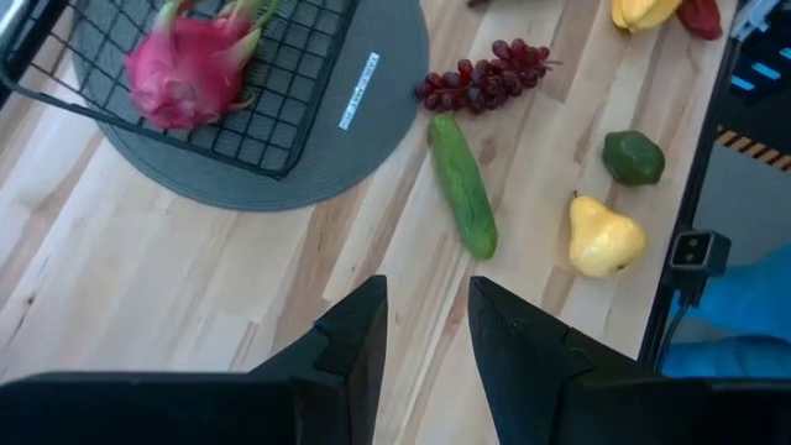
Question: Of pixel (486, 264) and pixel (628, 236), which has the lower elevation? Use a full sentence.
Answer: The one that's lower is pixel (486, 264).

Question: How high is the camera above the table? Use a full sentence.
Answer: The lens's height over the table is 424 millimetres.

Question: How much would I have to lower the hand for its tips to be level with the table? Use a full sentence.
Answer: The tool tip's height over the table is 315 millimetres.

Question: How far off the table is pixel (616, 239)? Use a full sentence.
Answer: Pixel (616, 239) is 67 millimetres above the table.

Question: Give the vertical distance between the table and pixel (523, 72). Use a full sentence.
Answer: Relative to the table, the height of pixel (523, 72) is 30 millimetres.

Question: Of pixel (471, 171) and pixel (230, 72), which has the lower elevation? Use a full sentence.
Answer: Of pixel (471, 171) and pixel (230, 72), pixel (471, 171) is lower.

